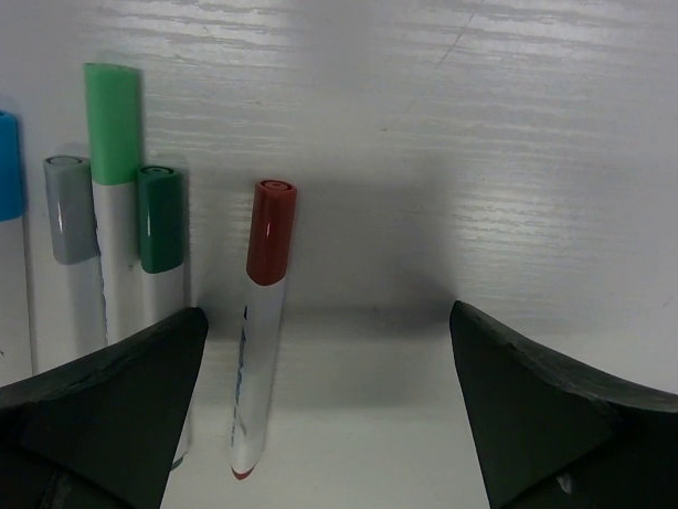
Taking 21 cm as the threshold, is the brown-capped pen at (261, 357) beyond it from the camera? No.
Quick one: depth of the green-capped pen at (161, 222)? Around 0.126 m.
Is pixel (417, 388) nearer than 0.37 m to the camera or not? Yes.
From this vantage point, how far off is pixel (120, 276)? Around 0.135 m.
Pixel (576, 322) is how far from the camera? Around 0.155 m.
